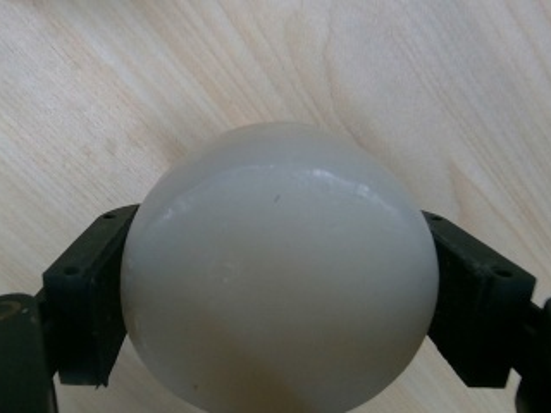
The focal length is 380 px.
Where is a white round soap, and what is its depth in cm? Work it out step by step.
Pixel: (279, 271)
Edge pixels: (123, 268), (436, 268)
Apparent span = 436 − 123 = 313 px
True span ≈ 6.3 cm
Distance = focal length × true span / apparent span = 380 × 6.3 / 313 = 7.6 cm
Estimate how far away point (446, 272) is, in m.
0.08
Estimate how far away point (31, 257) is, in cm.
14.8
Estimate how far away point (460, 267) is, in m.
0.07
